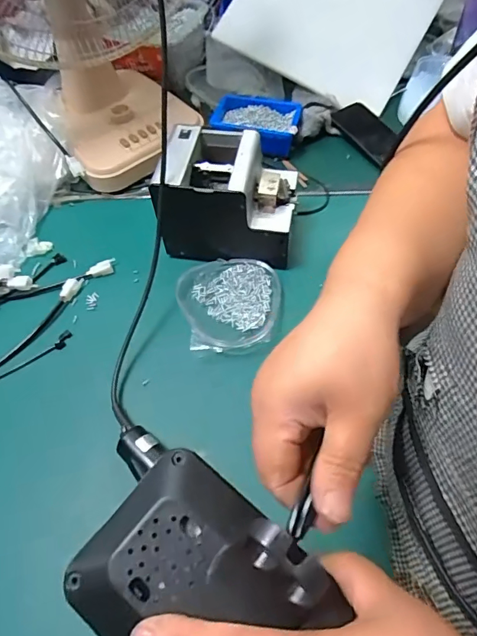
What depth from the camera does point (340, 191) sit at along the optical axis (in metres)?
0.74

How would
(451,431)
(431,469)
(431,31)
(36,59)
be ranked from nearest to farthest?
(451,431), (431,469), (36,59), (431,31)

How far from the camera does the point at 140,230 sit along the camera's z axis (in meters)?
0.79

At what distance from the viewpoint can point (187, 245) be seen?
66.4cm

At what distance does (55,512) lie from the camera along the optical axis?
0.57 m

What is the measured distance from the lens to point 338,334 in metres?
0.24

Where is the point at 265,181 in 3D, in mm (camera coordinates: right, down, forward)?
(38, -192, 622)

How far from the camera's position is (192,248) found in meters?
0.67

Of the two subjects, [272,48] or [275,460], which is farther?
[272,48]

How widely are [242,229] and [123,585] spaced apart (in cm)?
46.2

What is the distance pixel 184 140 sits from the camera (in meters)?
0.61

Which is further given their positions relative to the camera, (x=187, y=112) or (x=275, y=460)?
(x=187, y=112)

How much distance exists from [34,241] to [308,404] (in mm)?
627

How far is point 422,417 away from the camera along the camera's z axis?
0.30 metres

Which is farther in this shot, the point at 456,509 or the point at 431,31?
the point at 431,31

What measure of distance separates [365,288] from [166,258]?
1.568 ft

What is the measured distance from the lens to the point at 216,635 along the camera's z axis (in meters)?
0.21

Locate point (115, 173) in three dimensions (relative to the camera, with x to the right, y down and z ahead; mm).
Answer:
(-205, -243, 751)

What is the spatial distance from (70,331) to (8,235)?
216 mm

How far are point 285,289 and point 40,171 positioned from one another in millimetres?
454

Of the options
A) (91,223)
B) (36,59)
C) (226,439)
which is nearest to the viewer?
(226,439)

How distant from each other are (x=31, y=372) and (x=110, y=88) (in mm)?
612

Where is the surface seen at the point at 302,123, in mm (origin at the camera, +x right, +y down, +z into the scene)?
(112, -345, 778)
